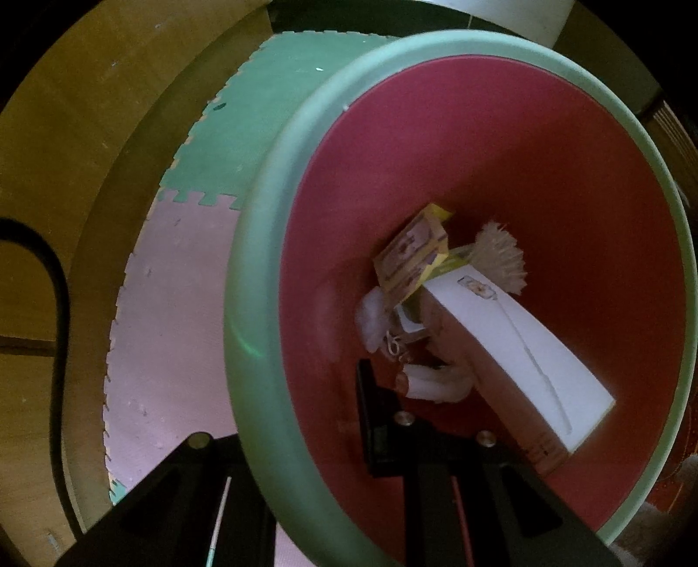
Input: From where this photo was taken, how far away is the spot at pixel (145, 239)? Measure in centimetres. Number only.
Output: 35.1
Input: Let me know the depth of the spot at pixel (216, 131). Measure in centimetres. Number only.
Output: 37.7
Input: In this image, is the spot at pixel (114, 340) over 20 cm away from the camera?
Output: yep
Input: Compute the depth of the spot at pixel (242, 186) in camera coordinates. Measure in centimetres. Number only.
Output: 35.5
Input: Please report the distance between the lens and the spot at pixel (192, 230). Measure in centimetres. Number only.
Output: 34.8
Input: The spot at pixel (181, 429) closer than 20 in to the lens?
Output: yep
